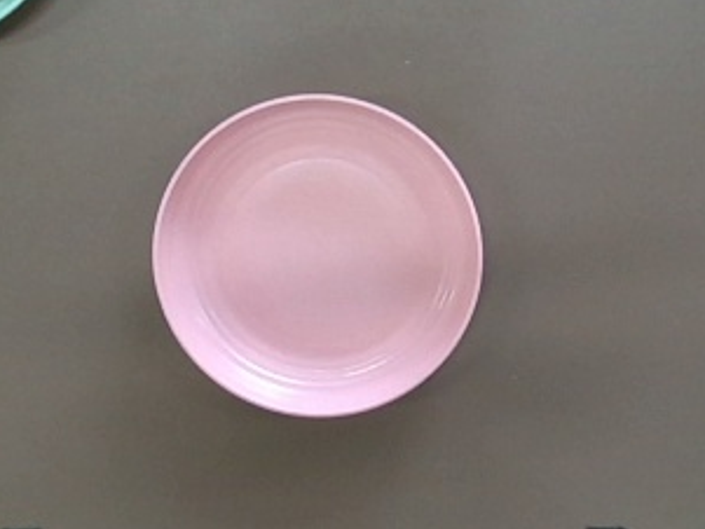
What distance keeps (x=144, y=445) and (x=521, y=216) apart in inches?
11.22

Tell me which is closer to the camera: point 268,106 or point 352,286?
point 268,106

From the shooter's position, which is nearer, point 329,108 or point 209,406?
point 329,108

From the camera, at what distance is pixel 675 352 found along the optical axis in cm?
57.6

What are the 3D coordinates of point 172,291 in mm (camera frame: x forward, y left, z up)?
(560, 110, -16)

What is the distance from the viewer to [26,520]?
615 millimetres

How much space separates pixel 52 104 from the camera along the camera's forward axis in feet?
1.835

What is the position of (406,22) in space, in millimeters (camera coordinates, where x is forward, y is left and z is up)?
(541, -33, 147)

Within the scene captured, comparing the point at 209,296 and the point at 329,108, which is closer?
the point at 329,108

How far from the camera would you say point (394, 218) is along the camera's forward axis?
0.562 metres

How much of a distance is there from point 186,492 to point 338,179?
0.231 m

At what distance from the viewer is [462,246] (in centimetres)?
54.7

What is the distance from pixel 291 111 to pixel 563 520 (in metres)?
0.318

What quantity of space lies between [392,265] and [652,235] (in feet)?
0.536

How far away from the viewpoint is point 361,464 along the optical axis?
599 millimetres

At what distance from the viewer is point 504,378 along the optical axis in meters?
0.584

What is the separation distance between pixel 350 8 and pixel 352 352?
214 millimetres

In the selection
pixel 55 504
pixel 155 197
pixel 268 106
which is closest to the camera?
pixel 268 106

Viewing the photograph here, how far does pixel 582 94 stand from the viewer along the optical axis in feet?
1.790

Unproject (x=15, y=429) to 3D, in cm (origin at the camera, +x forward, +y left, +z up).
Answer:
(60.3, 21.9, -10.7)

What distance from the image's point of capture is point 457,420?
0.591m

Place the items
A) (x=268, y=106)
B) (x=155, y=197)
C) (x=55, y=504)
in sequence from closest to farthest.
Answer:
(x=268, y=106), (x=155, y=197), (x=55, y=504)
